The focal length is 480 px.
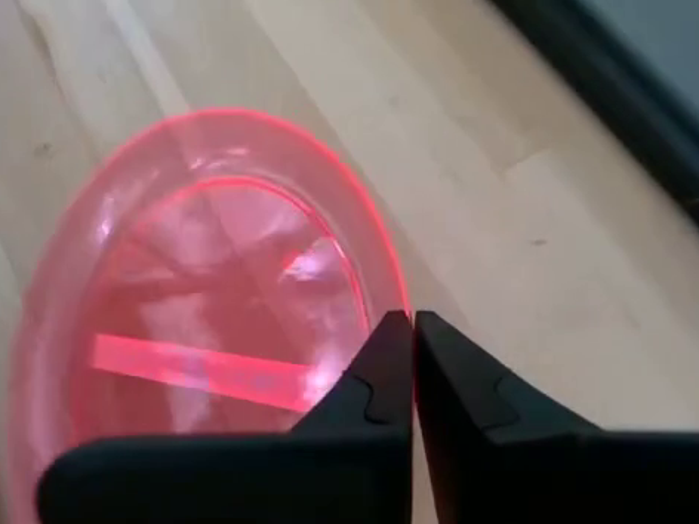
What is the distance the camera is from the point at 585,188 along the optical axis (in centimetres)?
18.8

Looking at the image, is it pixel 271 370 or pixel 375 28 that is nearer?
pixel 271 370

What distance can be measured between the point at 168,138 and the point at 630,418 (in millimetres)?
202

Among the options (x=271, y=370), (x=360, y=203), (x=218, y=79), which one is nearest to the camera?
(x=271, y=370)

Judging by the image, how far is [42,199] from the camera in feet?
0.64

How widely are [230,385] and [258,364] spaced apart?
0.01 meters

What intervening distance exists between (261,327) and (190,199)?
59 millimetres

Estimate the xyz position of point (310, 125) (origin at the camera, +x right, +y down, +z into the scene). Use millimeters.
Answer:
(-16, -56, 200)

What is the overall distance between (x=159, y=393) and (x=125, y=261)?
0.169 ft

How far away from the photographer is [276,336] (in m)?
0.17

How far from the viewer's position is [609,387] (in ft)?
0.54

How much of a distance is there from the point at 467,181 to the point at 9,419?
18.7cm

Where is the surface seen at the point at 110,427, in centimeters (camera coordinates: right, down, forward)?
(-8.1, 5.6, 16.6)

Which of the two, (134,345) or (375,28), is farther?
(375,28)

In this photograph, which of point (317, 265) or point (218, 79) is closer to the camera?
point (317, 265)

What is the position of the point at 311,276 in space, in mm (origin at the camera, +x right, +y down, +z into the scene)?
(-14, 5, 177)

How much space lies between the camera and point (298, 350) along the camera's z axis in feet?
0.55

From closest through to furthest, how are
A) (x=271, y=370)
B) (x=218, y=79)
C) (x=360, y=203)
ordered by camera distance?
(x=271, y=370), (x=360, y=203), (x=218, y=79)

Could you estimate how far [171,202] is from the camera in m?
0.19

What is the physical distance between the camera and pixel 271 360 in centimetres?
16.8

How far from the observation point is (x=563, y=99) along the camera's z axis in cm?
20.0

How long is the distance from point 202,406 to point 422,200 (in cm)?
11.0

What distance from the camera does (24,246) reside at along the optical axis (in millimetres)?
189
